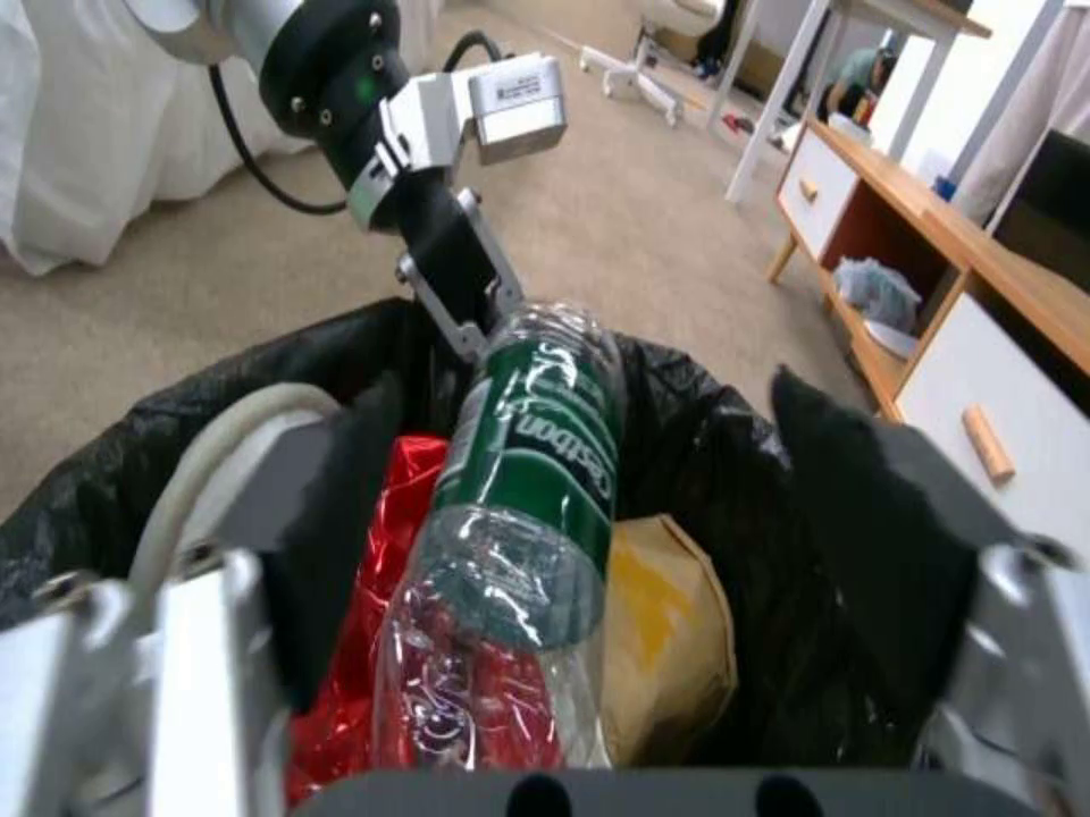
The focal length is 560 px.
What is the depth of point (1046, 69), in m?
1.63
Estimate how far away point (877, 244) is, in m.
1.41
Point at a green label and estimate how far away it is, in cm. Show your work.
Location: (531, 452)
Edge pixels: (458, 419), (616, 472)
Size in the image = √((616 - 458)² + (472 - 419)²) = 167 px
Actual size ≈ 5.2 cm
Distance from the camera = focal length × actual size / size in the image = 560 × 5.2 / 167 = 17.4 cm
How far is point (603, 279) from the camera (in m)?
1.35
